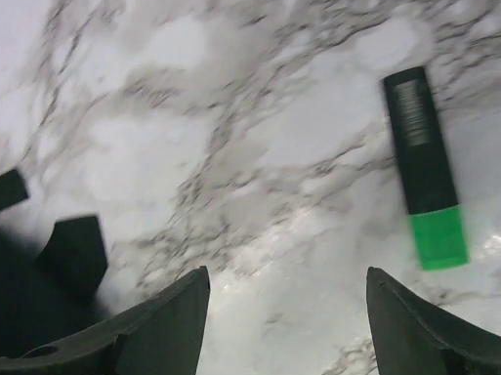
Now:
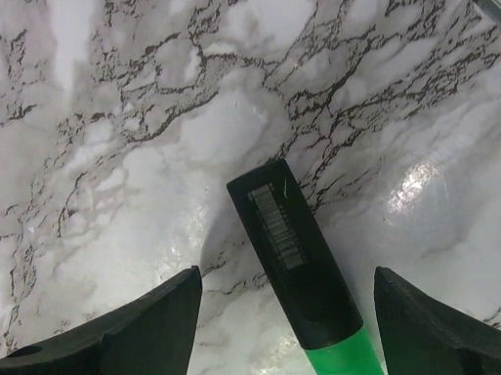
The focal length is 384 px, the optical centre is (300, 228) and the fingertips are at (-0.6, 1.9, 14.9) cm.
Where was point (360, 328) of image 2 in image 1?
[456, 207]
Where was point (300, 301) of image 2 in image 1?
[415, 172]
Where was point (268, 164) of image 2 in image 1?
[415, 67]
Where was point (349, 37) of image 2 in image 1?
out of view
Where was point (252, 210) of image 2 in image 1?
[394, 99]
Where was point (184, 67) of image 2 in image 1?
out of view
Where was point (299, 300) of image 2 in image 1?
[415, 171]
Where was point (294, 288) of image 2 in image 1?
[414, 161]
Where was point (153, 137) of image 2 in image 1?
[336, 45]
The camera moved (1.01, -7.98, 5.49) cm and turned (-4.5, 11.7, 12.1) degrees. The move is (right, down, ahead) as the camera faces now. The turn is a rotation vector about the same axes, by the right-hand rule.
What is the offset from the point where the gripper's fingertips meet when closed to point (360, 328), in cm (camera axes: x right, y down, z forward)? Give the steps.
Same point in image 1: (456, 207)
Lens distortion: small
Without the rotation = (456, 207) rotated by (4.5, -11.7, -12.1) degrees = (362, 156)
Parallax in y = 156 − 328 = -172 px
Pixels from centre = 156 − 228 = -72 px
Depth = (focal length × move down − pixels from centre × move ahead) / parallax = (384 × (-7.98) − (-72) × 5.49) / (-172) = (-3064.32 − (-395.28)) / (-172) = -2669.04 / (-172) = 15.5 cm
Right of the camera = (x − centre x) × depth / focal length = (360 − 300) × 15.5 / 384 = 2.4 cm
Down from the camera = (y − centre y) × depth / focal length = (328 − 228) × 15.5 / 384 = 4.0 cm
From the fingertips = (right, down, depth) − fingertips = (2.4, 4.0, 15.5) − (-0.6, 1.9, 14.9) = (3.0, 2.1, 0.6) cm
Would the fingertips close on that exact spot? no
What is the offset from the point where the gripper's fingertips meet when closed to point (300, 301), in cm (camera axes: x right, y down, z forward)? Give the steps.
Same point in image 1: (415, 172)
Lens distortion: small
Without the rotation = (415, 172) rotated by (4.5, -11.7, -12.1) degrees = (318, 129)
Parallax in y = 129 − 301 = -172 px
Pixels from centre = 129 − 228 = -99 px
Depth = (focal length × move down − pixels from centre × move ahead) / parallax = (384 × (-7.98) − (-99) × 5.49) / (-172) = (-3064.32 − (-543.51)) / (-172) = -2520.81 / (-172) = 14.7 cm
Right of the camera = (x − centre x) × depth / focal length = (300 − 300) × 14.7 / 384 = 0.0 cm
Down from the camera = (y − centre y) × depth / focal length = (301 − 228) × 14.7 / 384 = 2.8 cm
From the fingertips = (right, down, depth) − fingertips = (0.0, 2.8, 14.7) − (-0.6, 1.9, 14.9) = (0.6, 0.9, -0.2) cm
Would the fingertips close on that exact spot? yes
